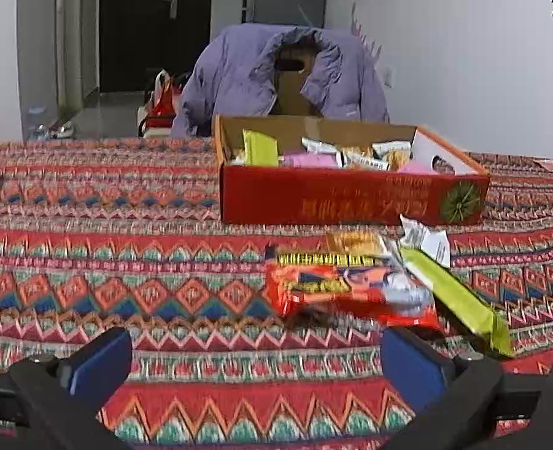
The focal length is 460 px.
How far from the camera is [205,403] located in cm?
27.7

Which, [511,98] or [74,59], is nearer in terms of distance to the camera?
[511,98]

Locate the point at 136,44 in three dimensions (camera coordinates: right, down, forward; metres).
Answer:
(-1.463, -1.900, 4.418)

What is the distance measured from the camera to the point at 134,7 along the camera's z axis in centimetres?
423.6

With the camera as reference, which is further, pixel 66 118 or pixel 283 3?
pixel 66 118

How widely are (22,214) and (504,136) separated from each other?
1.24 metres

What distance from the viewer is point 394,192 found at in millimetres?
508

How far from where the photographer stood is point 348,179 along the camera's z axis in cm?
49.1

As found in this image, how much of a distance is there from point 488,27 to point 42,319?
1.43 meters

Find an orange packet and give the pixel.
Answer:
[354,244]

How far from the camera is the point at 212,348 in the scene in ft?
1.07

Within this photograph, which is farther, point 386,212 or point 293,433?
point 386,212

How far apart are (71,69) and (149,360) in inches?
162.49

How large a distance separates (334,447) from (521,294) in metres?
0.28

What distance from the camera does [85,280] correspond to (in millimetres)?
383

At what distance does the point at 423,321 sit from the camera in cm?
34.2

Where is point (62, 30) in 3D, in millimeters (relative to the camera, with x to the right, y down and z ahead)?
(-1784, -1636, 3313)

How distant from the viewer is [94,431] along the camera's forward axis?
2.65 inches
